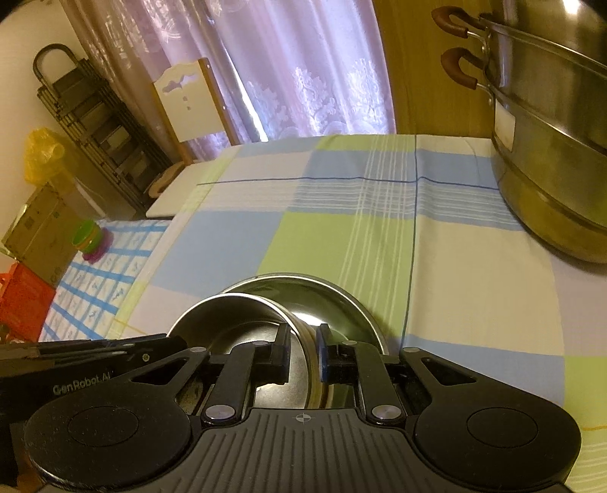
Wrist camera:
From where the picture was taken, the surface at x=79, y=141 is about 53.2 inches away.
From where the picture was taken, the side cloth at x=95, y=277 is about 38.8 inches away.
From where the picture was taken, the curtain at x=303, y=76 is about 46.2 inches away.
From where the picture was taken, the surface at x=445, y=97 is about 14.0 inches away.
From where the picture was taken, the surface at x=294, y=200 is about 15.9 inches away.
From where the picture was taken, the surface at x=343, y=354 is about 3.9 inches away.
